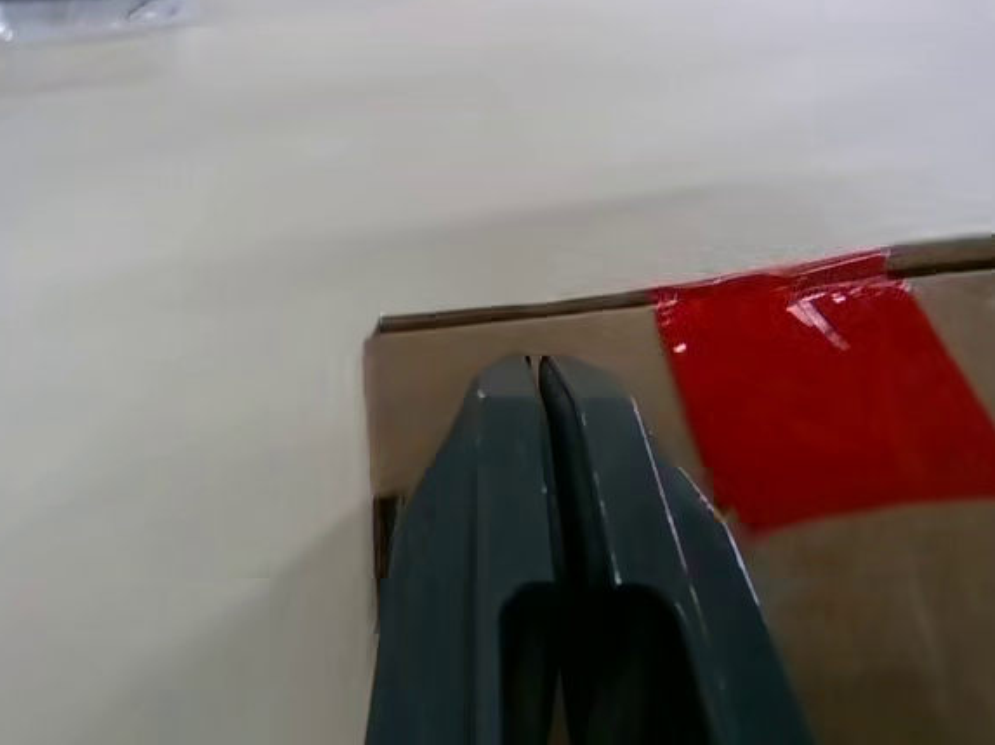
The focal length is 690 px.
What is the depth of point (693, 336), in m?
0.105
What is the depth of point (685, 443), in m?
0.098
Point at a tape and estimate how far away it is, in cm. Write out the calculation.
Location: (832, 379)
Edge pixels: (687, 420), (961, 372)
Size in the image = √((961 - 687)² + (420 - 372)²) = 278 px
Real size ≈ 4.2 cm
Distance = focal length × real size / size in the image = 690 × 4.2 / 278 = 10.4 cm
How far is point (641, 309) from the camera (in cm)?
10.7
